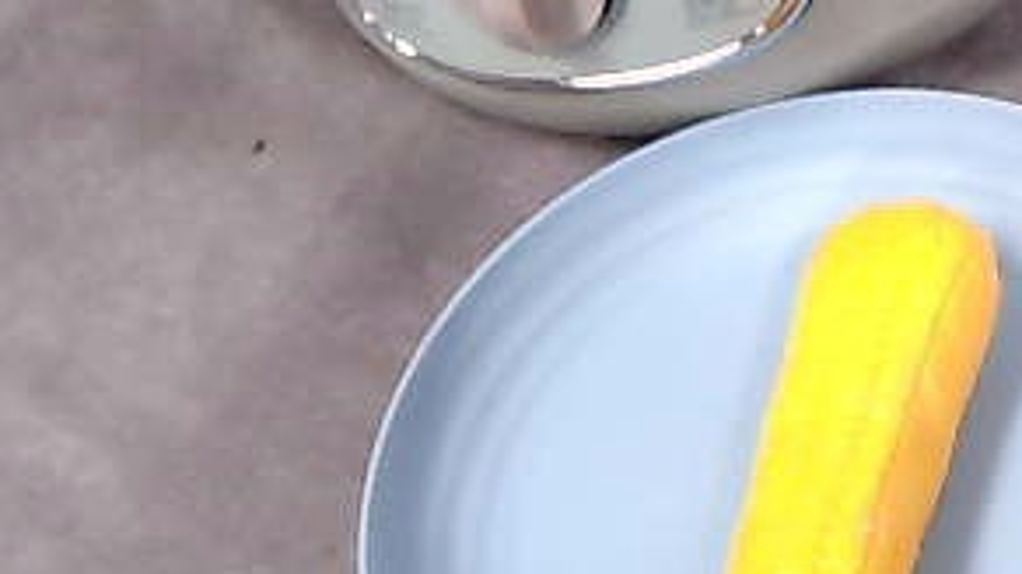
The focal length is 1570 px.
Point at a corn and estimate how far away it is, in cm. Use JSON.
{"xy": [894, 323], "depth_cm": 32.3}
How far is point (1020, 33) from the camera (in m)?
0.404
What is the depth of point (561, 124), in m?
0.414
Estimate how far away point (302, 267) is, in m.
0.443
